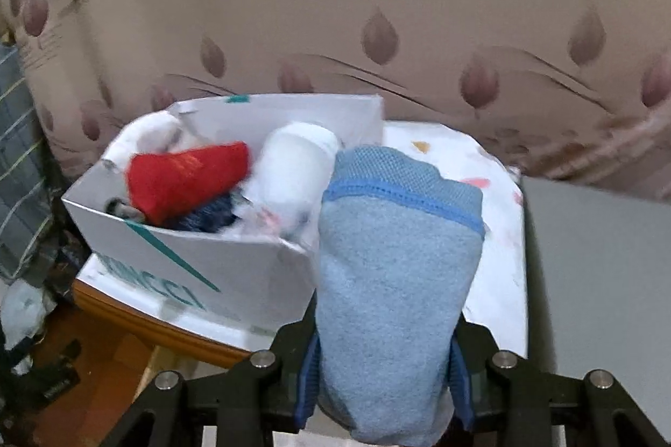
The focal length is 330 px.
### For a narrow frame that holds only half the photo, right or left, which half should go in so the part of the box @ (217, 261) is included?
left

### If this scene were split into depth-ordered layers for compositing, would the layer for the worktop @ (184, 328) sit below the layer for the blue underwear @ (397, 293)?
yes

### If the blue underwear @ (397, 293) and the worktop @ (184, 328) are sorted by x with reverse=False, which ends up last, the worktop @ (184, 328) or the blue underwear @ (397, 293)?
the blue underwear

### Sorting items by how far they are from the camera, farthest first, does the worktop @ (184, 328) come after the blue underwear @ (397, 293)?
no

